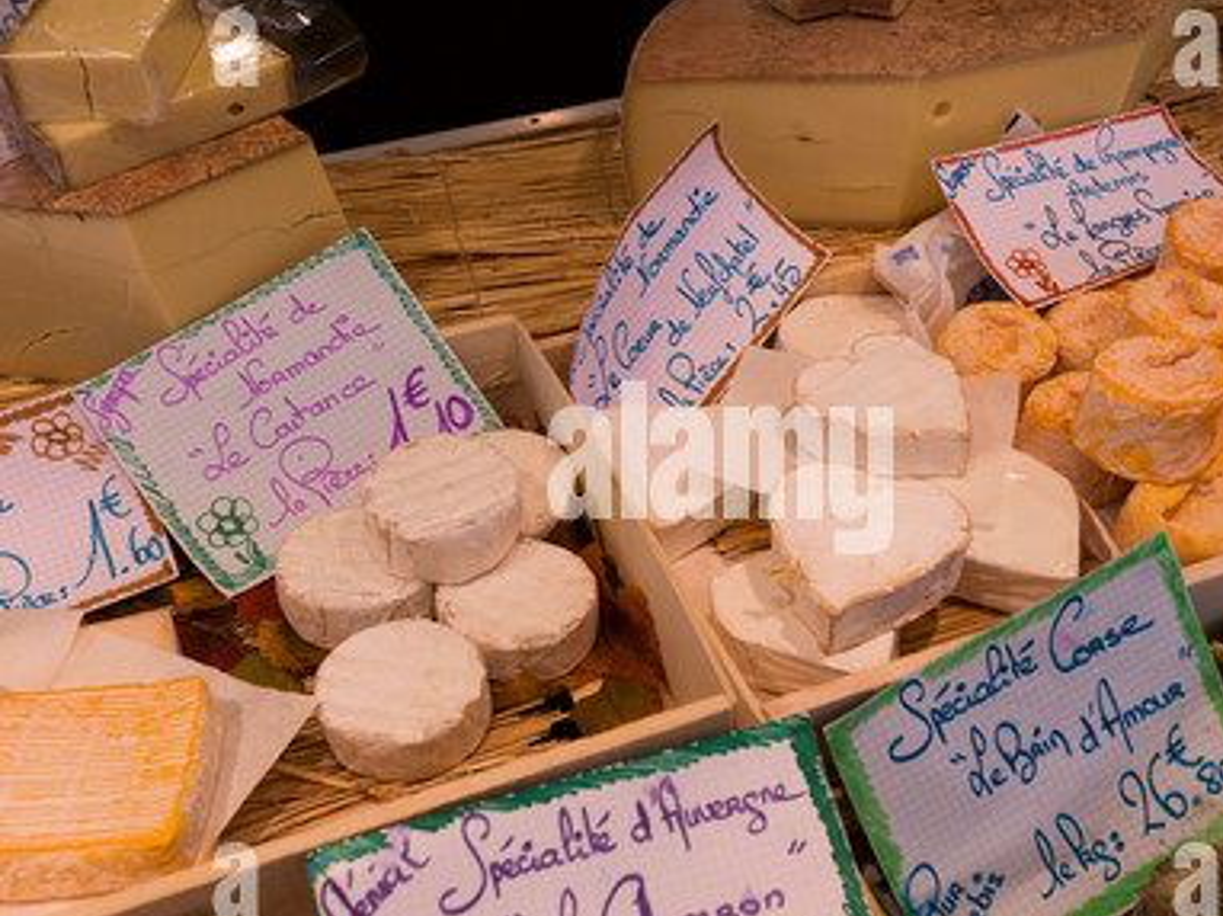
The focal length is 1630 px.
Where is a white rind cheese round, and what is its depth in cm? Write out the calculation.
Position in the image: (404, 699)
Edges: (318, 712), (488, 687)
Span in the image = √((488 − 318)² + (712 − 687)²) = 172 px
Physical span ≈ 6.9 cm
Distance from the camera = focal length × physical span ÷ span in the image = 1630 × 6.9 ÷ 172 = 65.4 cm
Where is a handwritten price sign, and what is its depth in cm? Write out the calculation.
Position in the image: (613, 863)
Edges: (318, 895), (843, 843)
Span in the image = √((843 − 318)² + (895 − 843)²) = 528 px
Physical span ≈ 18.6 cm
Distance from the camera = focal length × physical span ÷ span in the image = 1630 × 18.6 ÷ 528 = 57.4 cm
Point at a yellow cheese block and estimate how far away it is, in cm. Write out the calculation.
Position in the image: (171, 129)
Edges: (40, 164), (292, 78)
Span in the image = √((292 − 40)² + (164 − 78)²) = 266 px
Physical span ≈ 11.7 cm
Distance from the camera = focal length × physical span ÷ span in the image = 1630 × 11.7 ÷ 266 = 71.7 cm
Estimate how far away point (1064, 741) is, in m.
0.642
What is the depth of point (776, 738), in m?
0.596
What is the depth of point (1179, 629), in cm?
65.9
